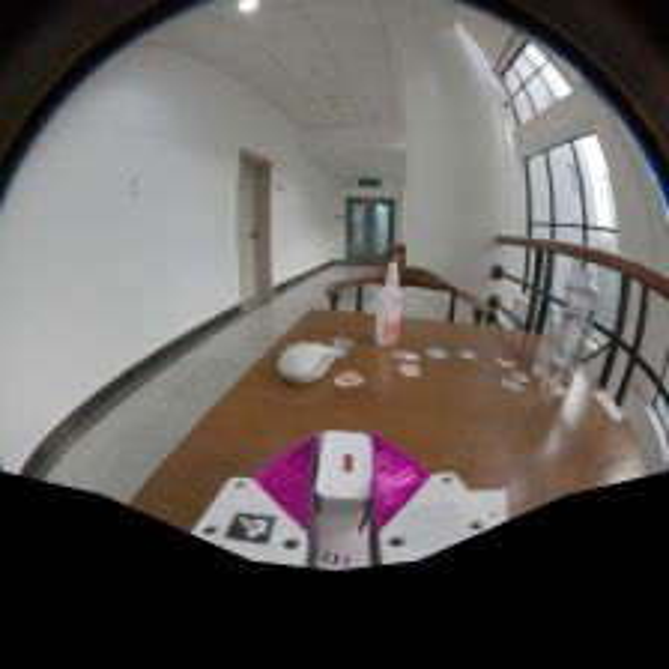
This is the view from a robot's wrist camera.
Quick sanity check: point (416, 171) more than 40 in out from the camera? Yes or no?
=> yes
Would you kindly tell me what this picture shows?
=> It shows a gripper's view of a wooden table with a mouse, bottles and small colourful pieces on it, set in a bright corridor.
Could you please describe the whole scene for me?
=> A brown wooden table stands in a white-walled corridor, with a wooden chair behind it and tall windows to the right. On the table are a white computer mouse, a spray bottle, a clear bottle and a scattering of small sticker-like pieces. A white and magenta gripper reaches in from the bottom of the view.
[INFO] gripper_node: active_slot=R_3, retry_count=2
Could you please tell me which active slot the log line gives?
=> The active slot is R_3.
